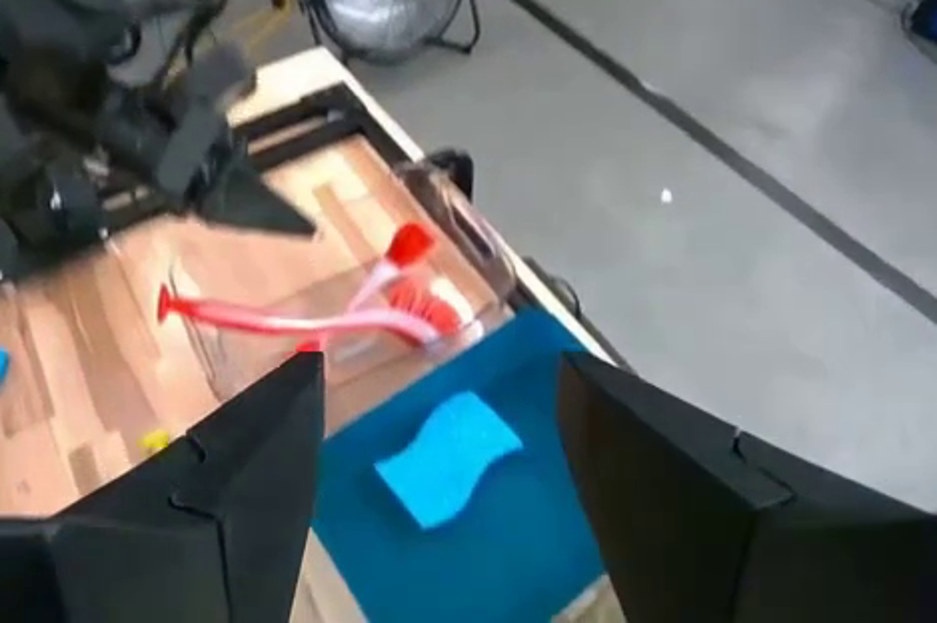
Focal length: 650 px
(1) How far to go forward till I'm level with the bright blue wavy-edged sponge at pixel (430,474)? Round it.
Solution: About 30 cm.
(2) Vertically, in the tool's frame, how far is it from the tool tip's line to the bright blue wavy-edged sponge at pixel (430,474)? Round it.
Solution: Down: 26 cm.
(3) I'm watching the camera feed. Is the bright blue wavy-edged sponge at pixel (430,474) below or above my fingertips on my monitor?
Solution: Below.
